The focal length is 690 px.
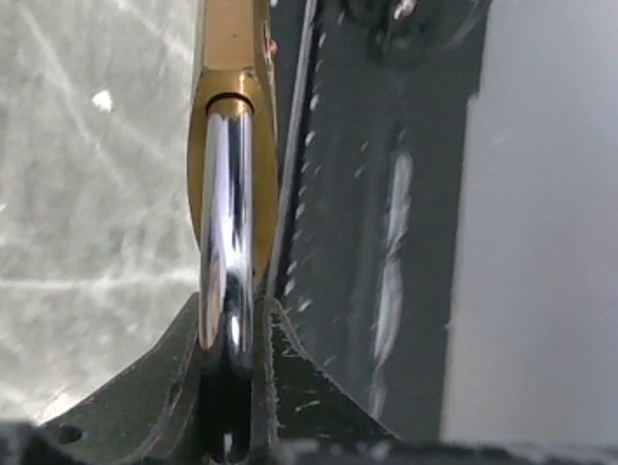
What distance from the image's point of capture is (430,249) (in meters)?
0.415

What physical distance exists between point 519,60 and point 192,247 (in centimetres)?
27.2

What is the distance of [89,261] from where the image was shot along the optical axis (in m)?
0.309

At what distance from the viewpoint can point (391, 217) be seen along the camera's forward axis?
40.1 cm

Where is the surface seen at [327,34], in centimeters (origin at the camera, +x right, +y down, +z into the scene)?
(1.0, -11.2, 38.9)

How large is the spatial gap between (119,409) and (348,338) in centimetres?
30.2

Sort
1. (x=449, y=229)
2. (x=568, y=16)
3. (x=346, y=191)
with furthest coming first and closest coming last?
(x=568, y=16), (x=449, y=229), (x=346, y=191)

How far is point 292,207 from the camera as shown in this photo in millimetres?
373

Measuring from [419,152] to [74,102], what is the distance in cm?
20.5

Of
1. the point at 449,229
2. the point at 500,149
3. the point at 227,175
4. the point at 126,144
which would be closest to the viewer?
the point at 227,175

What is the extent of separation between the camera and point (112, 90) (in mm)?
321

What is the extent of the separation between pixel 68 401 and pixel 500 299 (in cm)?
27.3

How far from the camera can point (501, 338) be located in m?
0.443

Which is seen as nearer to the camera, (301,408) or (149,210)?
(301,408)

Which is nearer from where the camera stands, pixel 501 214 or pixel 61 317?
pixel 61 317

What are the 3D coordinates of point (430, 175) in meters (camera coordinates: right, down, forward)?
(0.073, -0.034, 0.419)

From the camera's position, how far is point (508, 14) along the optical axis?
470 mm

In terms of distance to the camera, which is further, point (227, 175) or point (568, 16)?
point (568, 16)

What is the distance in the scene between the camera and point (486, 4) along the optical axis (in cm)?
45.8

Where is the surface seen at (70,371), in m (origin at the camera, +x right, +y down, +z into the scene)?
(-0.107, 0.062, 0.301)

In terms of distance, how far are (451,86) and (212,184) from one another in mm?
356

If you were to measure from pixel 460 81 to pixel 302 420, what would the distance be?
38.9cm

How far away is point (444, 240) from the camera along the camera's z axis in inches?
16.59
